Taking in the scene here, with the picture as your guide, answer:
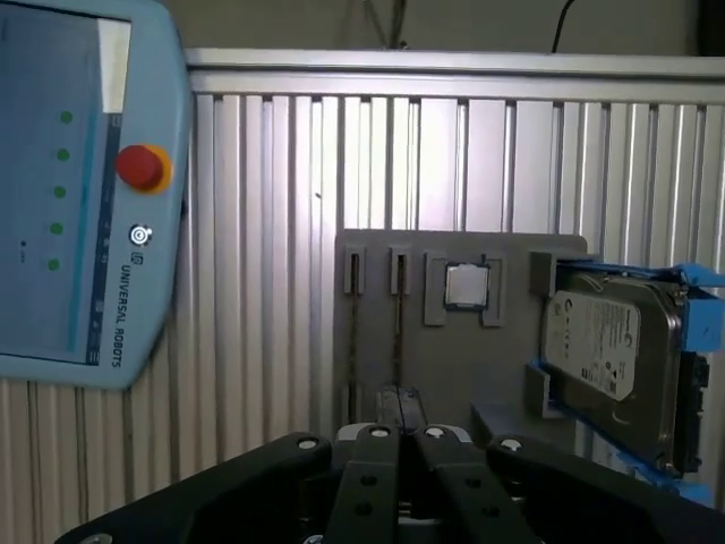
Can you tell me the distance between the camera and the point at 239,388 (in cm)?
37.9

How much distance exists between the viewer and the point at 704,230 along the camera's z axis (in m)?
0.373

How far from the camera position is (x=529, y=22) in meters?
0.427

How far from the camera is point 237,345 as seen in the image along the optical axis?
376mm

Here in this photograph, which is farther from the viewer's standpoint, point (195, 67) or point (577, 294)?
point (195, 67)

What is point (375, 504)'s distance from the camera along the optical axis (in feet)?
0.260

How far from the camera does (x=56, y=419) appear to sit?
380 mm

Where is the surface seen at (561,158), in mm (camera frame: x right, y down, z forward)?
(164, -99, 368)

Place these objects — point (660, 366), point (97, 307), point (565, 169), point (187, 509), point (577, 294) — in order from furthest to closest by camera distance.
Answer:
1. point (565, 169)
2. point (97, 307)
3. point (577, 294)
4. point (660, 366)
5. point (187, 509)

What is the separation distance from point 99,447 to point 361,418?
229mm

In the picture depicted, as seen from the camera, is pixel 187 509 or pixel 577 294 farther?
pixel 577 294

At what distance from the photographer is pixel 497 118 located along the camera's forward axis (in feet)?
1.195

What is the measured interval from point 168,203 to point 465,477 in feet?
1.021

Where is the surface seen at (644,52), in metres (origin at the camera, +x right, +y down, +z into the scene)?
(0.244, -0.196, 0.385)

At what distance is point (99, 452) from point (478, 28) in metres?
0.515

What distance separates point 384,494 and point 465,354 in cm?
29.9

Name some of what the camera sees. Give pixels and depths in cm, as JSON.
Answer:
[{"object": "flat grey parts tray", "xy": [452, 362], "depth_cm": 37.1}, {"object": "ram", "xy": [398, 333], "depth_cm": 36.5}, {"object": "square chip", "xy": [467, 286], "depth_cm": 35.5}]

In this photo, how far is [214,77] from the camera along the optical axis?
358 millimetres
